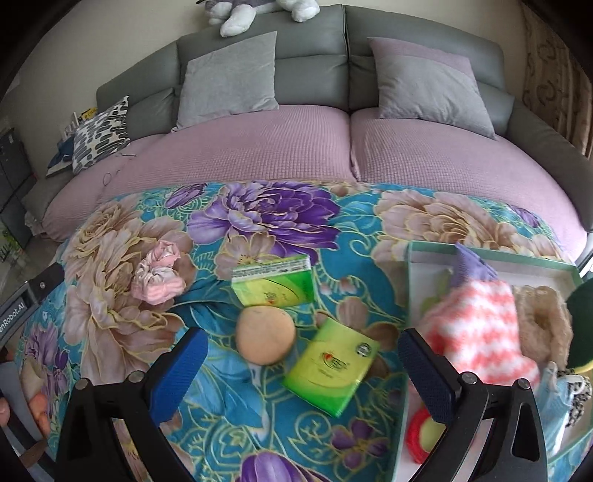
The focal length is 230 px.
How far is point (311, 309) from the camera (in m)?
0.200
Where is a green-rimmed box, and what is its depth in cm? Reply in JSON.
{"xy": [429, 260], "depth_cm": 20.4}
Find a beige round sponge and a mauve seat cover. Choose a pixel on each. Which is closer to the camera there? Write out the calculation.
Beige round sponge: pixel (266, 332), depth ≈ 16.8 cm
Mauve seat cover: pixel (400, 151), depth ≈ 38.7 cm
Depths: 16.8 < 38.7
Closer: beige round sponge
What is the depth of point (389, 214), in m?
0.264
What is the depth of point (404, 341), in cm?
10.1
